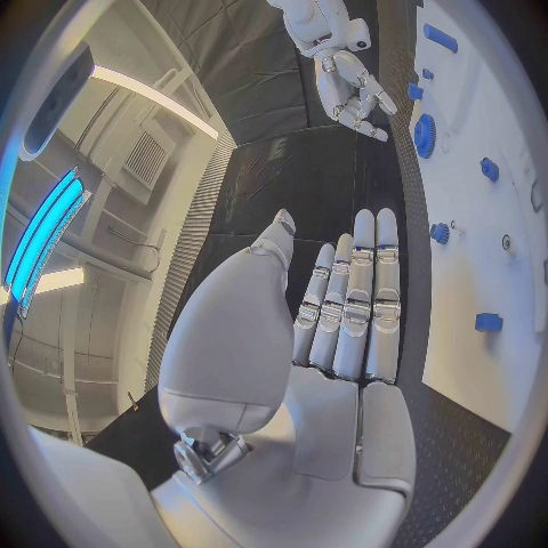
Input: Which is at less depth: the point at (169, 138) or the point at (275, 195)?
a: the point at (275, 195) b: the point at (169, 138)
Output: a
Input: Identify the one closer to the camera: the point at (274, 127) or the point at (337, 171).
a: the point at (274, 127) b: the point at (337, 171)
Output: b
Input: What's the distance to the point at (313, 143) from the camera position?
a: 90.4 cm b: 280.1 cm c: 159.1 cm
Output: a
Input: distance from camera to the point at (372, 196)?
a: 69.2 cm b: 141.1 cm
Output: a
